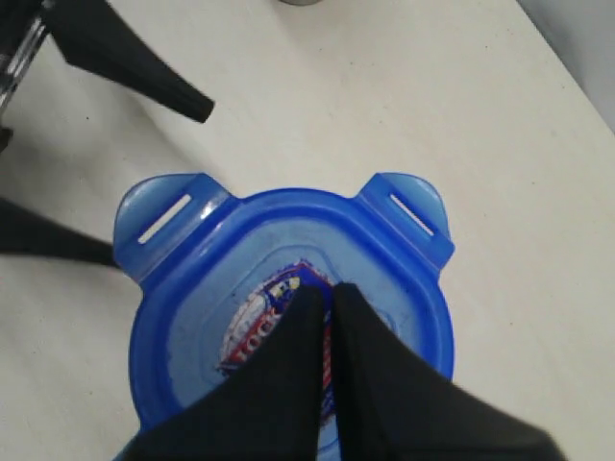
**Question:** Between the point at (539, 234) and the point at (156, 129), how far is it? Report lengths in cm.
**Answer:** 26.5

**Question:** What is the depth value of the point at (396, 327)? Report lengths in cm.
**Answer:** 12.3

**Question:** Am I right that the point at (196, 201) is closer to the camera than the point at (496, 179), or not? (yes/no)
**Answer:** yes

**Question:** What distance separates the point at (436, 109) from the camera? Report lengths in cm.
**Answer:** 33.0

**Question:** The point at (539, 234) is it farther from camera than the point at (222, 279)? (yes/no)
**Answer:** yes

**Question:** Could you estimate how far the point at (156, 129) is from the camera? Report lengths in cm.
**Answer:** 29.3

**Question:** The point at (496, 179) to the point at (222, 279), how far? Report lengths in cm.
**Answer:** 26.6

